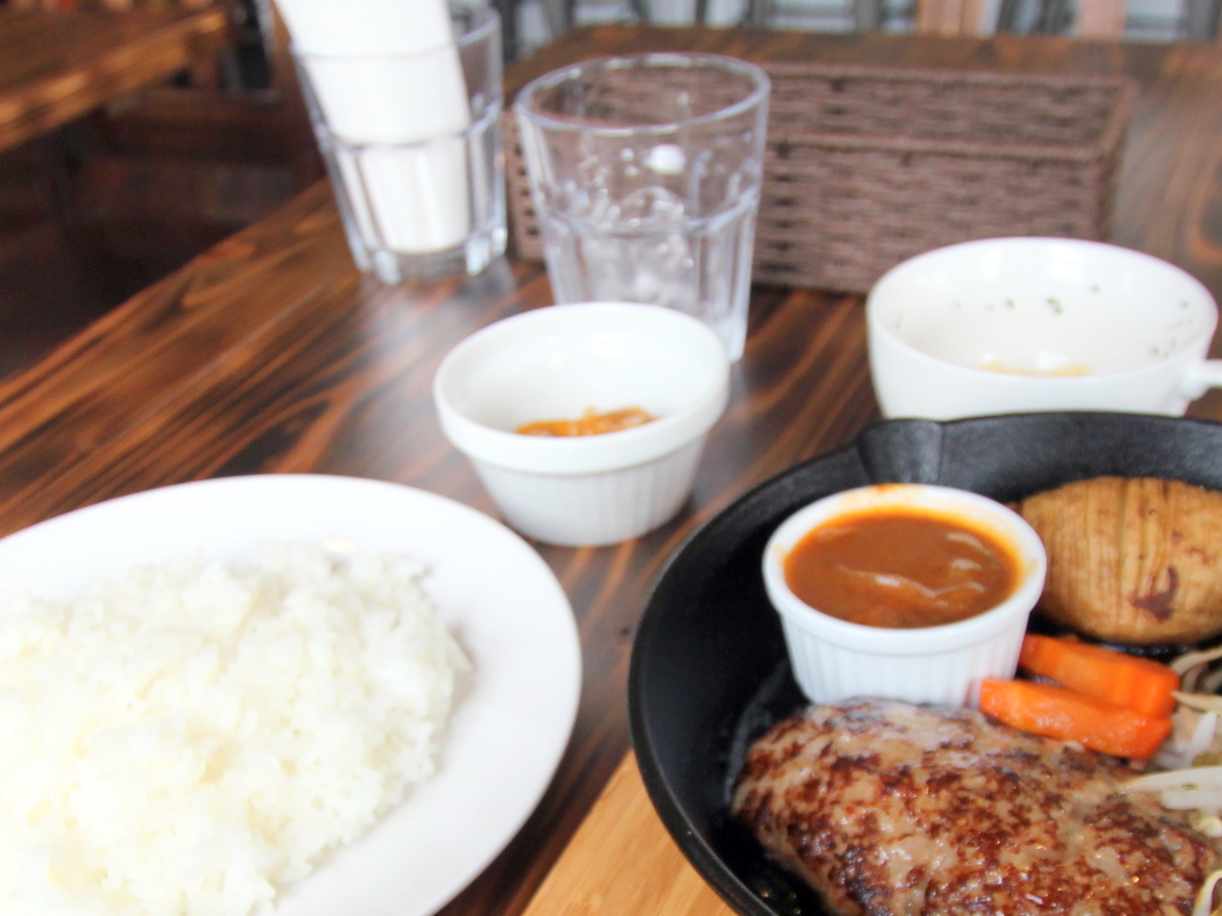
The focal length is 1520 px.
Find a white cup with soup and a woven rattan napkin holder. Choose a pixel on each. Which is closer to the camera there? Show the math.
White cup with soup: pixel (1048, 333), depth: about 42.4 cm
Woven rattan napkin holder: pixel (913, 165), depth: about 47.4 cm
Comparison: 42.4 < 47.4
Answer: white cup with soup
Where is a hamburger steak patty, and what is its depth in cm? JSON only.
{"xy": [1054, 896], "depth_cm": 26.8}
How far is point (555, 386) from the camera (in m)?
0.438
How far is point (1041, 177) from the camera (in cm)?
45.9
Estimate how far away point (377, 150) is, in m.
0.527
